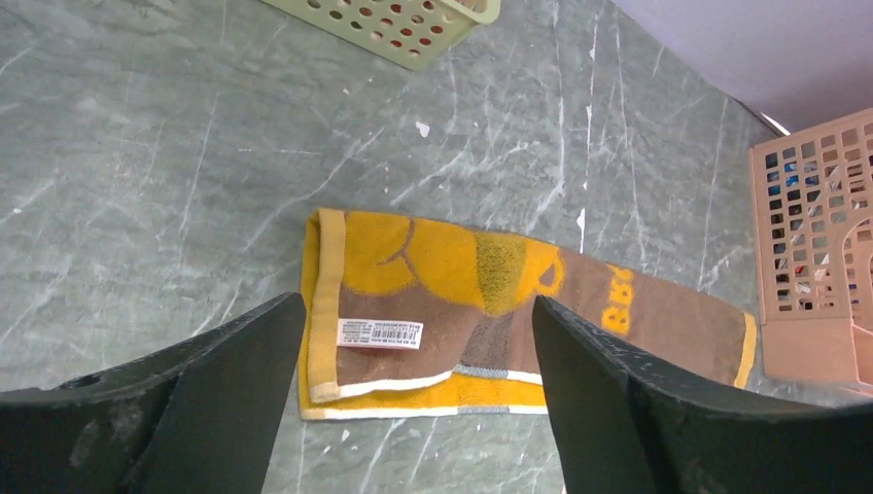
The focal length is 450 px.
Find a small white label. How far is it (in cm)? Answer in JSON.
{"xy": [368, 333], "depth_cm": 26.1}
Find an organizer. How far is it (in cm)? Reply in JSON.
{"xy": [810, 165], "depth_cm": 56.4}
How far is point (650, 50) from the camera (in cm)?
53.8
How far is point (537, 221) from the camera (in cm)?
38.7
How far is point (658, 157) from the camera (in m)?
0.51
